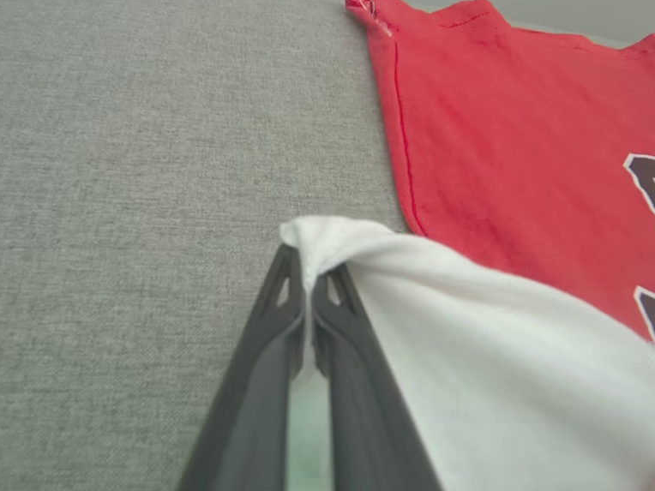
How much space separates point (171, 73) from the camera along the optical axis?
187 mm

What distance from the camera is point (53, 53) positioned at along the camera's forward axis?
7.03 inches

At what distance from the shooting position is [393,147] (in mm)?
184

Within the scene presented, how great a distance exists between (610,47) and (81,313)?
0.412m

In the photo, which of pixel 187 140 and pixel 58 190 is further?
pixel 187 140

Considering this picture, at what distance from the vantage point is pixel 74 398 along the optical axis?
0.351ft

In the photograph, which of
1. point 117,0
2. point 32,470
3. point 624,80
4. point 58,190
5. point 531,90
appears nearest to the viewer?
point 32,470

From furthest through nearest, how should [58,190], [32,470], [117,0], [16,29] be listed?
[117,0] > [16,29] > [58,190] > [32,470]

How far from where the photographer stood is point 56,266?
4.87 inches

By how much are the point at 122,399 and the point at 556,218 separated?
17.7 cm

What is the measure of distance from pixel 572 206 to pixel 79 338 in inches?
7.85

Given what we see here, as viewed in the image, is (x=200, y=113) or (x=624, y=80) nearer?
(x=200, y=113)

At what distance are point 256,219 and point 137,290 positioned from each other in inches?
1.87

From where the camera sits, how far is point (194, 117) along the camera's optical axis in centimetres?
17.3

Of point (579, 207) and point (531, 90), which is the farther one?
point (531, 90)

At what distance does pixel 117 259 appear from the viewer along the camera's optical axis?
0.130 metres

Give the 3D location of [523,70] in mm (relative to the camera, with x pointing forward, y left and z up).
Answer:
(260, -120, 108)

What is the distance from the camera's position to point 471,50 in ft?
0.873

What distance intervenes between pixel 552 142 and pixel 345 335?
0.636 ft

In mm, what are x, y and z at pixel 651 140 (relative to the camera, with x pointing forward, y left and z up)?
(245, -184, 60)

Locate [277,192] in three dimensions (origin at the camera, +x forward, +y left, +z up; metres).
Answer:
(0.159, 0.019, 0.021)

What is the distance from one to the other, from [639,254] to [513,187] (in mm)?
58

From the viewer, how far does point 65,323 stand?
0.116 meters
